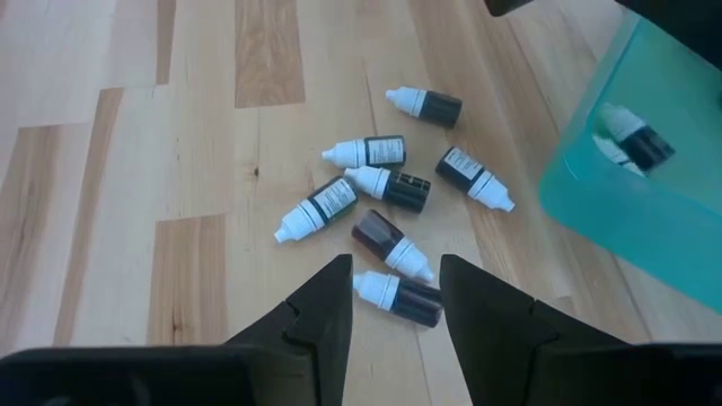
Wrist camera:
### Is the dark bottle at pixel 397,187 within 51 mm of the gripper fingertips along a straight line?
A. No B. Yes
A

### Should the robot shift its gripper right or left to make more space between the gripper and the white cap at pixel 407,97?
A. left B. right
A

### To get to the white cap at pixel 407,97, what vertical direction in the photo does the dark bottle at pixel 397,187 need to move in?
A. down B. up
B

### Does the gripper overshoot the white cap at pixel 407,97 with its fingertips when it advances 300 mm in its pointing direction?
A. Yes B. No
A

